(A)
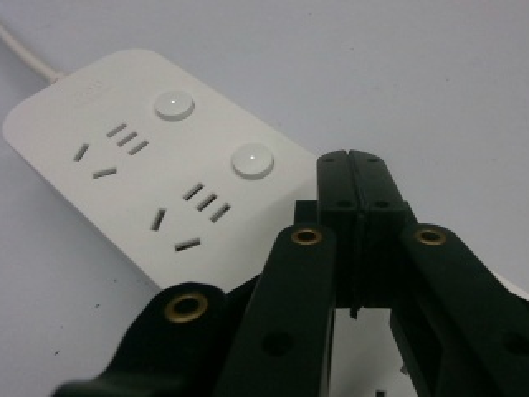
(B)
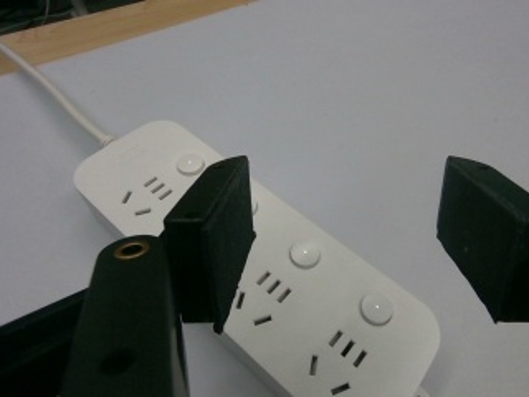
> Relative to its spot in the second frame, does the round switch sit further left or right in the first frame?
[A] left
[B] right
[A]
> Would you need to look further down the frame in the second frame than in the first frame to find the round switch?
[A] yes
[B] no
[A]
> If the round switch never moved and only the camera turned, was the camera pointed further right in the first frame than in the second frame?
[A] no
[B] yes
[B]
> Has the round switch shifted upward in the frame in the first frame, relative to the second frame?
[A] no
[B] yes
[B]
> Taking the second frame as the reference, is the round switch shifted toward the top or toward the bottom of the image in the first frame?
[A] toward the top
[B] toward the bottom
[A]
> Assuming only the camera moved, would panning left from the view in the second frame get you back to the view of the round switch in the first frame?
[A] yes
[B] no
[B]
